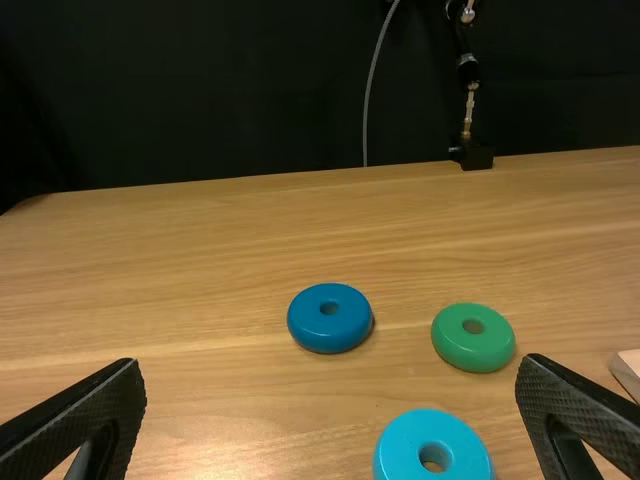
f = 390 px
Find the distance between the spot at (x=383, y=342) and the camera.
29.9 cm

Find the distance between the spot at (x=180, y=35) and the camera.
57.2 cm

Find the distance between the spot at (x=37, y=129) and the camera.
61.9 cm

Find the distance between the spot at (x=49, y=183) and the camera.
64.7 cm

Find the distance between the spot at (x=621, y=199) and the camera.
48.0 cm

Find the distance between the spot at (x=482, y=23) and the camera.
63.2 cm

